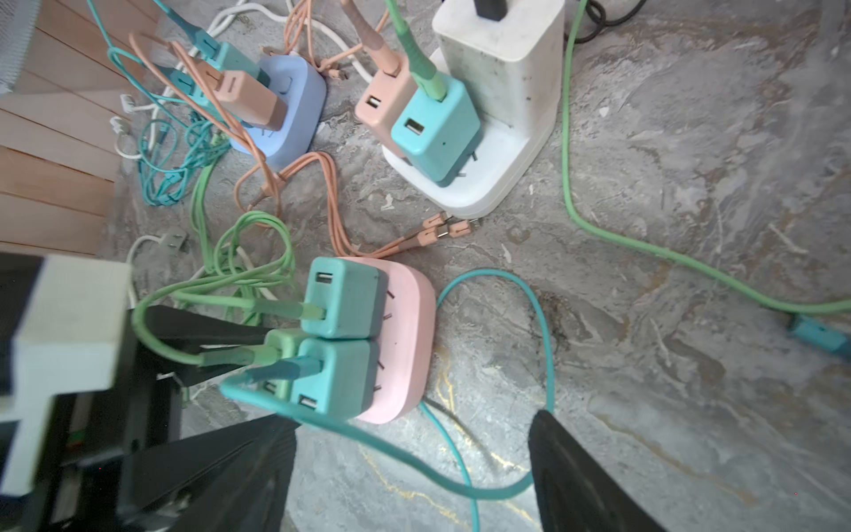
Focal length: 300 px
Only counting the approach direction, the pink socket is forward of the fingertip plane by 3.3 inches.
